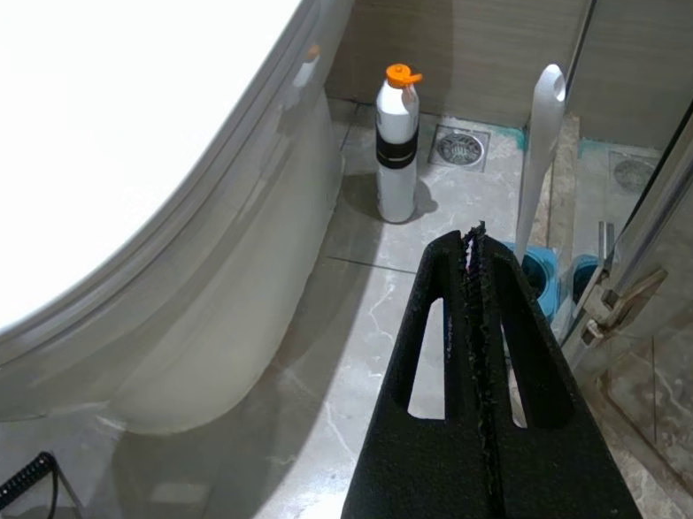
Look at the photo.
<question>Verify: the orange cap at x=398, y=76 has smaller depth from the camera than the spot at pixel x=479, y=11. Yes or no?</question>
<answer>Yes</answer>
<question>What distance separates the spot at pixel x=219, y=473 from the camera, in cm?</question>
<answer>69.4 centimetres</answer>
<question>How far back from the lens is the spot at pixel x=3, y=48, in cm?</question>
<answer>48.1 centimetres</answer>
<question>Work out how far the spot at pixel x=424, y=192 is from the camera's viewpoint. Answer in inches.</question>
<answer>36.8 inches</answer>
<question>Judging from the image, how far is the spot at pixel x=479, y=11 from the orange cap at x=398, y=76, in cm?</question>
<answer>25.9 centimetres</answer>
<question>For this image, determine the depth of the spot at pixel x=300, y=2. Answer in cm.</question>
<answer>51.1 centimetres</answer>
